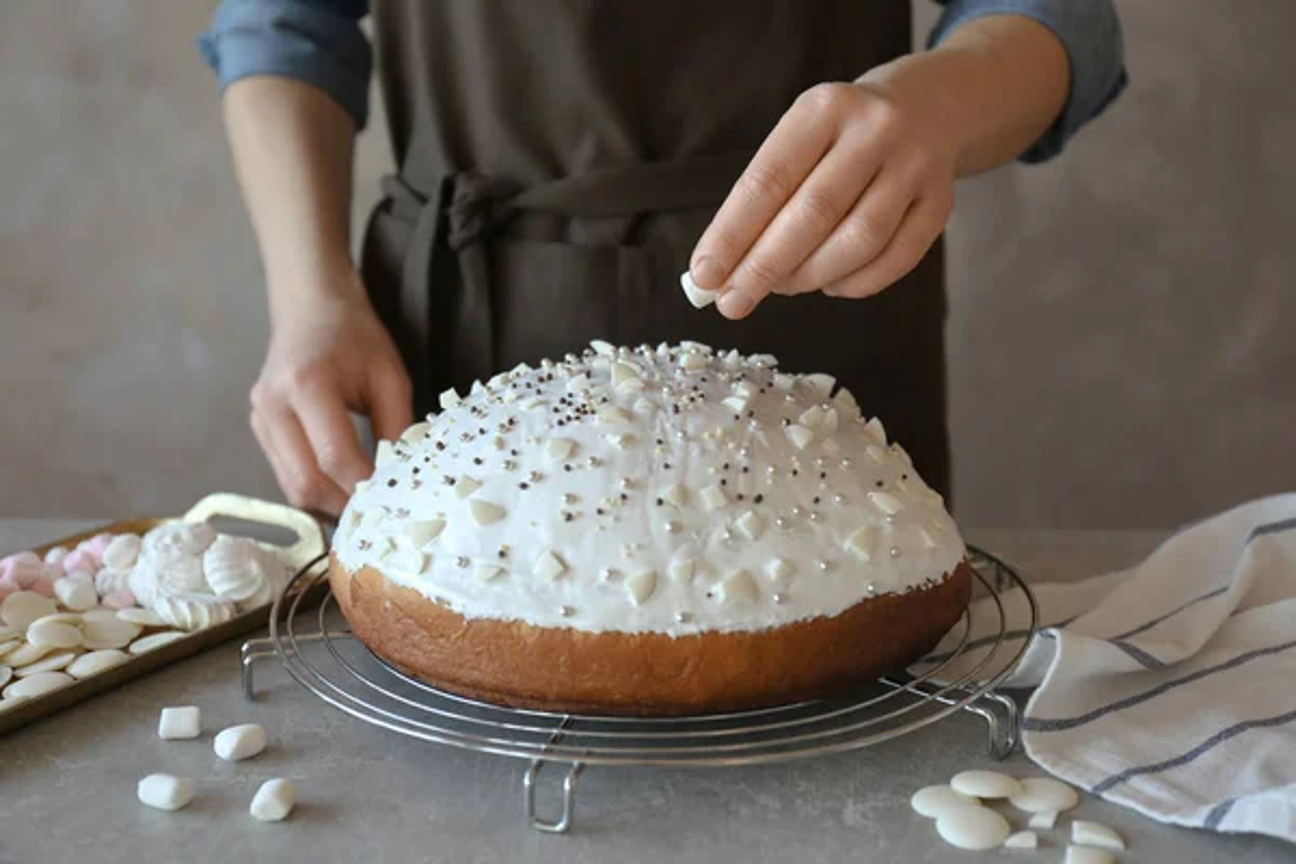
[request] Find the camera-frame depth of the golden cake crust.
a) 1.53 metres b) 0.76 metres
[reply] b) 0.76 metres
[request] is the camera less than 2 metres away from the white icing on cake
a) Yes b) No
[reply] a) Yes
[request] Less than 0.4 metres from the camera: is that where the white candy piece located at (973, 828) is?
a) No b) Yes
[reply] a) No
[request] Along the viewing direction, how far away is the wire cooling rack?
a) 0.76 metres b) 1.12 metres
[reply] a) 0.76 metres
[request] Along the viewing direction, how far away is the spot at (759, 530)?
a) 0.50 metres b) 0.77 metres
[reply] b) 0.77 metres
